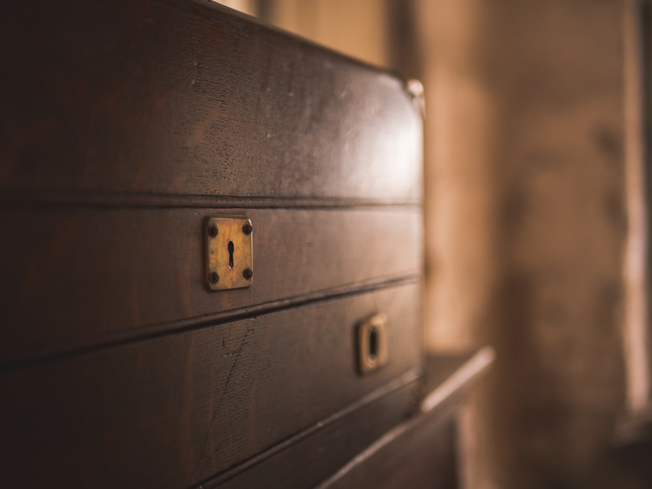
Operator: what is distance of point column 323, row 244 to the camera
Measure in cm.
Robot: 51.6
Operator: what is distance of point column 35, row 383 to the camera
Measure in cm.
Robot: 35.8
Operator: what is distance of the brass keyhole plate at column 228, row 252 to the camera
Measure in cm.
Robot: 43.8
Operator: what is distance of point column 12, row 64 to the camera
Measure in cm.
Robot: 35.1
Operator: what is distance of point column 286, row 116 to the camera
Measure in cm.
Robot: 48.3
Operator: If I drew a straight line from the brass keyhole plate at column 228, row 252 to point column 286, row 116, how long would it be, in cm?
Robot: 8.7
